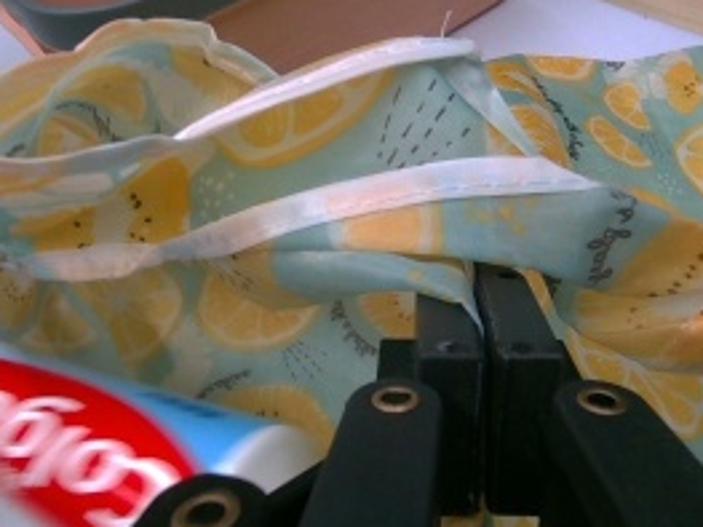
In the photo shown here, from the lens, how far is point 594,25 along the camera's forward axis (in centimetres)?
31.2

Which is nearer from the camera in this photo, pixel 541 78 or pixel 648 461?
pixel 648 461

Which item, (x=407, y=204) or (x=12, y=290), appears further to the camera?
(x=12, y=290)

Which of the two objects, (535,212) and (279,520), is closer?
(279,520)

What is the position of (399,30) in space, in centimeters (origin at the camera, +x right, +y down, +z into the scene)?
(2.6, -12.1, 30.1)

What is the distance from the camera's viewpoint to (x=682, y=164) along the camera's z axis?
232mm

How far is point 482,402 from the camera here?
0.268 ft

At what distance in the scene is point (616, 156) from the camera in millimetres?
236

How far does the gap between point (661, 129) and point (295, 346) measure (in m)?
0.18

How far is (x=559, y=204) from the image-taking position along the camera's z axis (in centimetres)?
10.3

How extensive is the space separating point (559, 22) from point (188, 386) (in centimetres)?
27.3

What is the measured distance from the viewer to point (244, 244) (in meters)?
0.13

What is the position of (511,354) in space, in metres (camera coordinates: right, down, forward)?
(0.022, 0.012, 0.077)

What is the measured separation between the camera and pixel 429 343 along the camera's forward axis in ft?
0.27

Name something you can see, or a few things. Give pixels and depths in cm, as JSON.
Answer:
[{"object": "tube", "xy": [41, 445], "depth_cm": 9.7}]

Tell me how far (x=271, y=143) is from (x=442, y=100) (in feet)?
0.14

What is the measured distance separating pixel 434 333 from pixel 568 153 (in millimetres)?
181

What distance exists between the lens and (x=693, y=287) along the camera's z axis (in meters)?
0.13
